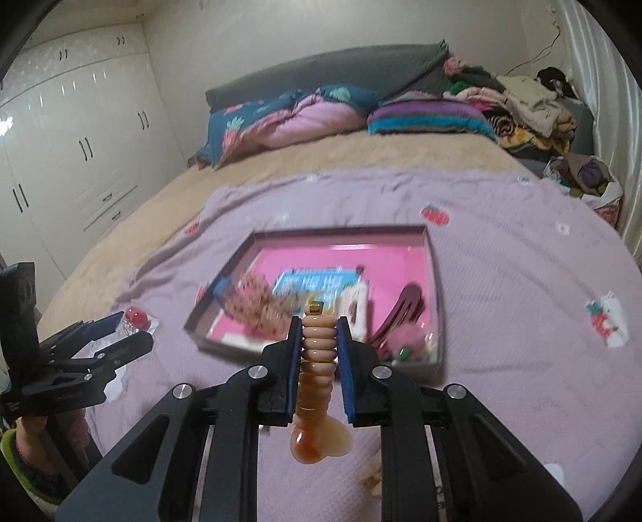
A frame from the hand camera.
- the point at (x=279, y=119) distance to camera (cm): 113.6
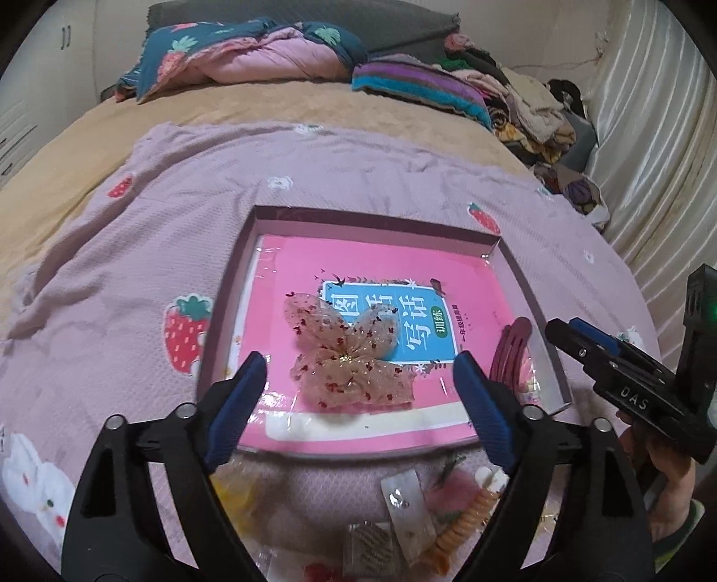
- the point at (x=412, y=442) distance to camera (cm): 18.2
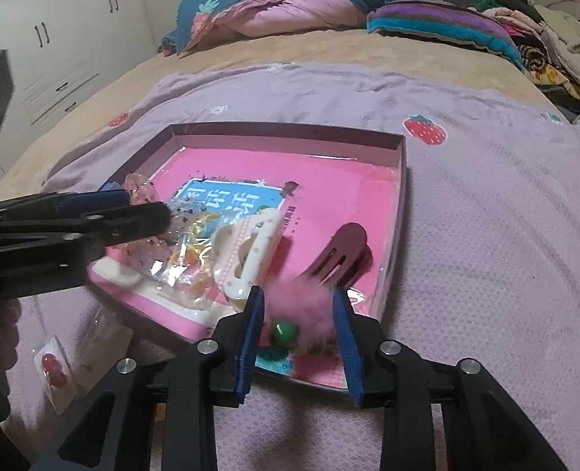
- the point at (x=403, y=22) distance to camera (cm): 70.7
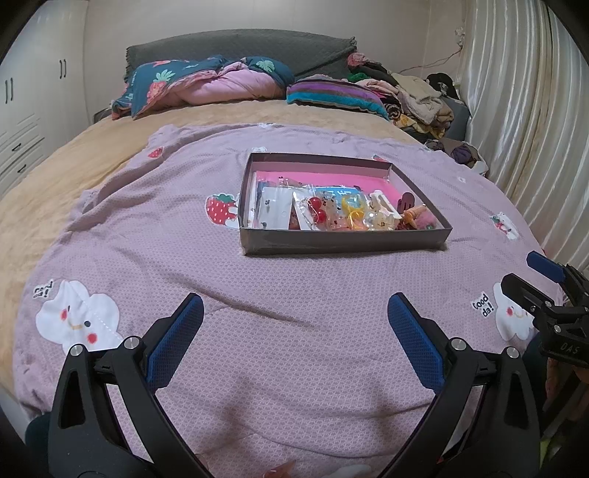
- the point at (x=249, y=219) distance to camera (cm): 31.2
